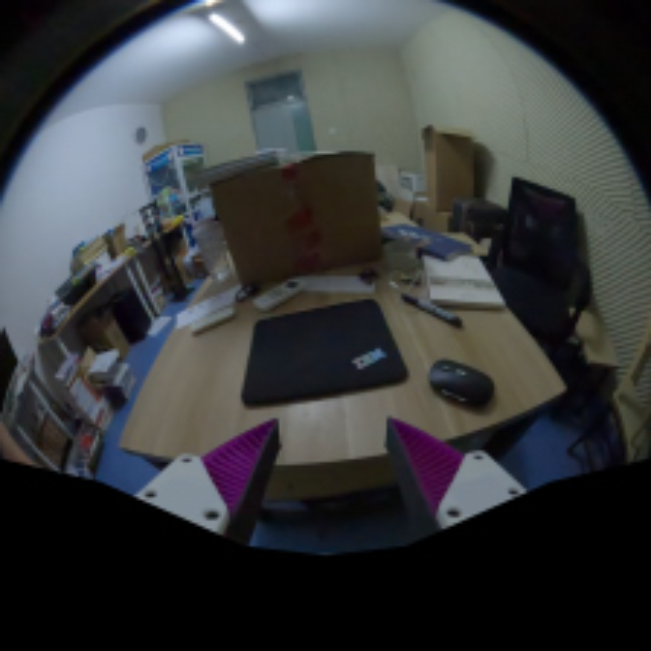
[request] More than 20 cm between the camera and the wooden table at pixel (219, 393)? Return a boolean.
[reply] true
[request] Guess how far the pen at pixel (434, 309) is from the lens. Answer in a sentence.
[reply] The z-distance from the camera to the pen at pixel (434, 309) is 46.0 cm.
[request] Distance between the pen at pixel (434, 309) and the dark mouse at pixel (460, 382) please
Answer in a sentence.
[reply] A string stretched from the pen at pixel (434, 309) to the dark mouse at pixel (460, 382) would measure 19.2 cm.
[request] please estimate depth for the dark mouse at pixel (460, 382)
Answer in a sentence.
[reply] The camera is separated from the dark mouse at pixel (460, 382) by 30.3 cm.
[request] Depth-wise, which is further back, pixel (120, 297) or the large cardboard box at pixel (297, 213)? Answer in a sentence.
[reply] From the camera's viewpoint, the farther of pixel (120, 297) and the large cardboard box at pixel (297, 213) is pixel (120, 297).
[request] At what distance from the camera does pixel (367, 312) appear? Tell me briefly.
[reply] The camera is separated from pixel (367, 312) by 49.1 cm.
